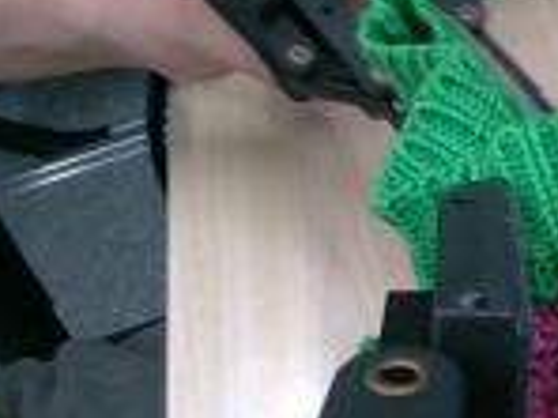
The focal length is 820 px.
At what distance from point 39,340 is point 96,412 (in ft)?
0.639

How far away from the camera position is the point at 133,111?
153.0 cm

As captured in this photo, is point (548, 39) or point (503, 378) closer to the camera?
point (503, 378)

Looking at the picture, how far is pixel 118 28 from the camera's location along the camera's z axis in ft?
1.039

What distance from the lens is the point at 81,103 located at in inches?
63.04

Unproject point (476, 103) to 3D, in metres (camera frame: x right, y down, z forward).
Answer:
(0.029, -0.016, 0.119)

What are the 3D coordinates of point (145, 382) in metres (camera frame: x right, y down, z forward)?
(-0.065, 0.088, 0.446)

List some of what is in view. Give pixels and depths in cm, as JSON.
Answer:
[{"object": "green knit", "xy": [473, 133], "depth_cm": 11.5}]

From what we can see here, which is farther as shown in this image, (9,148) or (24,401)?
(9,148)

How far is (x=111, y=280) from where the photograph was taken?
4.388 feet

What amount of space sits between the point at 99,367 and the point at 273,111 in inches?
6.79

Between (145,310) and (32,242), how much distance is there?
29.6cm

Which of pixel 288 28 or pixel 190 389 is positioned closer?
pixel 288 28

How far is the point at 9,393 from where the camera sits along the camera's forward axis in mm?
483

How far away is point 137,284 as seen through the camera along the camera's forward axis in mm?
1308

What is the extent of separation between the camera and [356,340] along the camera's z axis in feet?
0.966

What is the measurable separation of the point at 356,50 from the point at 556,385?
0.145m

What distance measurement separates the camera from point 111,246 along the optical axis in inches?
54.44
